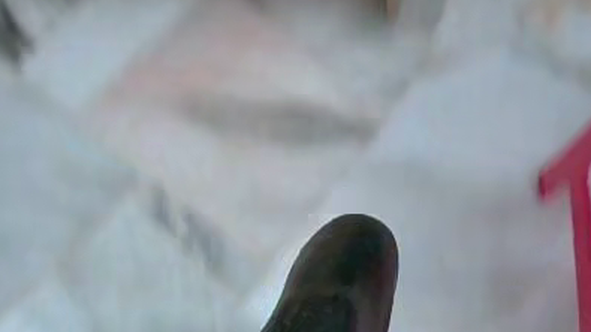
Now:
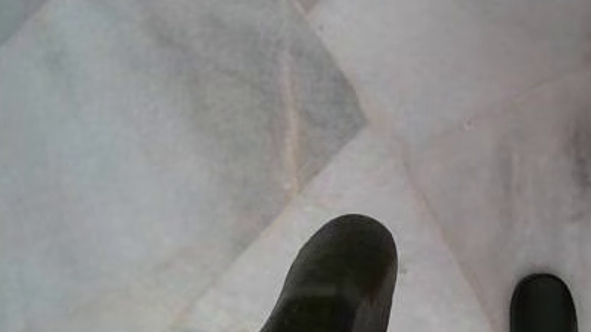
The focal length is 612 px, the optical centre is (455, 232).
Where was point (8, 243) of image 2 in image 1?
out of view
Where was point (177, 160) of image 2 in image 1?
out of view
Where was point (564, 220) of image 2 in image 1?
out of view
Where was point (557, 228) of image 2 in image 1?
out of view
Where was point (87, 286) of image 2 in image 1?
out of view
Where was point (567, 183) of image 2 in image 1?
out of view
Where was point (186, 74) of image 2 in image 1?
out of view
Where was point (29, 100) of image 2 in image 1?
out of view
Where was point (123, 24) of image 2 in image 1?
out of view
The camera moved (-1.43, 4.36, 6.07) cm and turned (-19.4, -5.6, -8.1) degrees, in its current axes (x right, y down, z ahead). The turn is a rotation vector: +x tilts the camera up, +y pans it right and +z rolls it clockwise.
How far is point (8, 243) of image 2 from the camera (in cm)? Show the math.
Match in image 1: out of view, so can't triangulate
Estimated depth ≈ 67.3 cm
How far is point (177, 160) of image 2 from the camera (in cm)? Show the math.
Match in image 1: out of view, so can't triangulate
Estimated depth ≈ 67.2 cm
